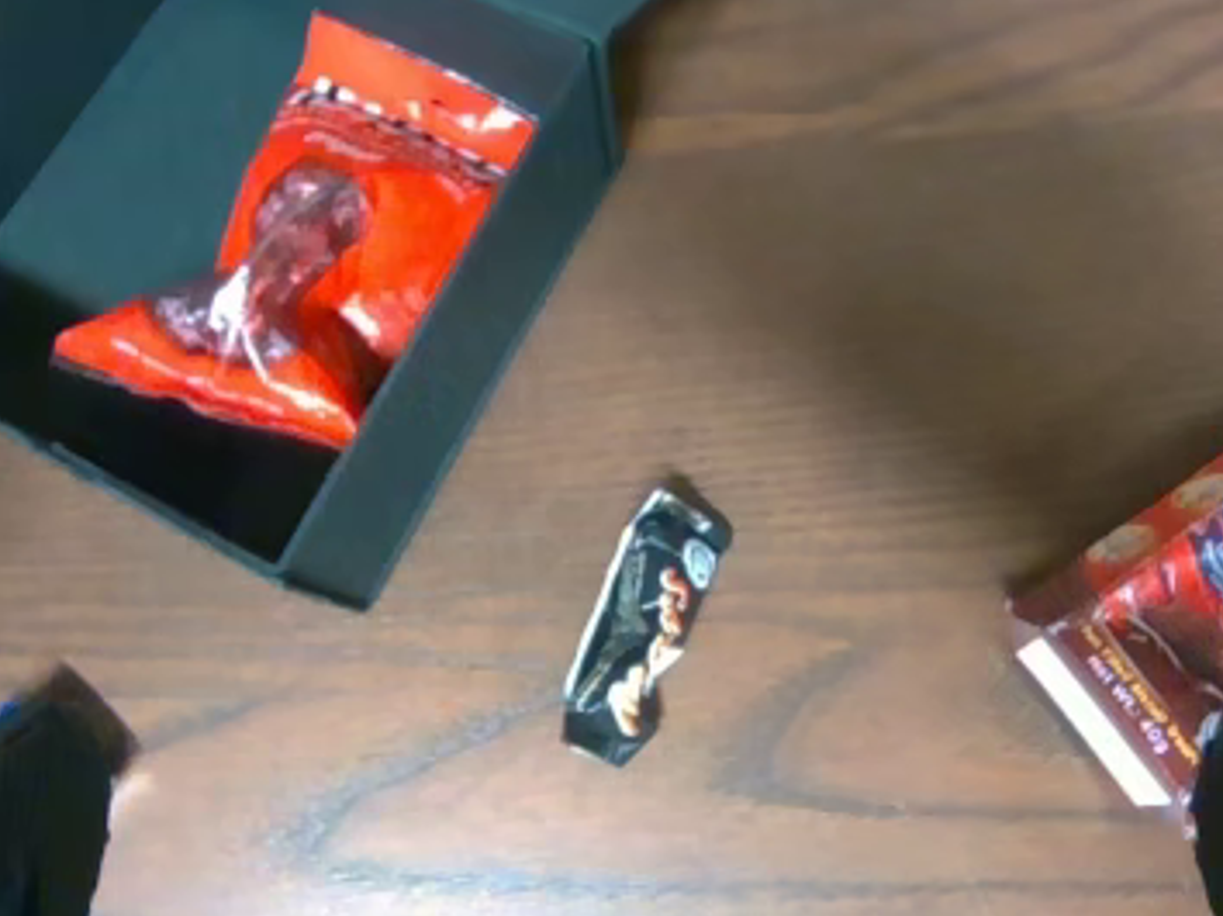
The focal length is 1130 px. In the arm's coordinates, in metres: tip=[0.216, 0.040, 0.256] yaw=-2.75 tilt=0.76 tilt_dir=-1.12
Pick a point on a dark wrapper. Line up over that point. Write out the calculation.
Dark wrapper: at (675, 540)
Spot straight below the gripper: (689, 774)
Error right in the picture ≈ -0.004 m
Error up in the picture ≈ 0.069 m
Picture right, in the arm's axes = (cos(yaw), sin(yaw)) = (cos(-2.75), sin(-2.75)) = (-0.924, -0.382)
Picture up, in the arm's axes = (-sin(yaw), cos(yaw)) = (0.382, -0.924)
Move = error right × picture right + error up × picture up = -0.004 × (-0.924, -0.382) + 0.069 × (0.382, -0.924) = (0.030, -0.062) m
Target = tip + move = (0.216, 0.040) + (0.030, -0.062) = (0.246, -0.022) m
Distance to move = √(0.030² + (-0.062)²) = 0.069 m
Lined up before moving (within 0.02 m)? 0.069 ≥ 0.02, so no
